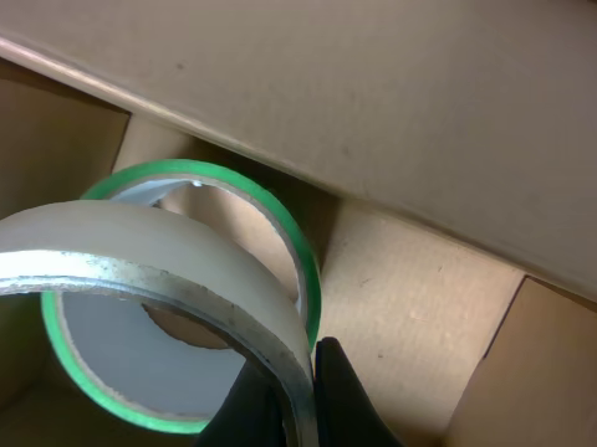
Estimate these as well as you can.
Query: Checking: how far is the surface at [14, 104] from my camera right now (m)?
Result: 0.105
Query: distance from camera to the surface at [360, 273] (m)?
Result: 0.174
Query: quick check: the surface at [27, 167] or the surface at [294, 373] closer to cam?
Result: surface at [294, 373]
Query: From where the camera is, is the surface at [347, 294] the more distant one compared to the surface at [411, 209]? Return a boolean.
Result: True
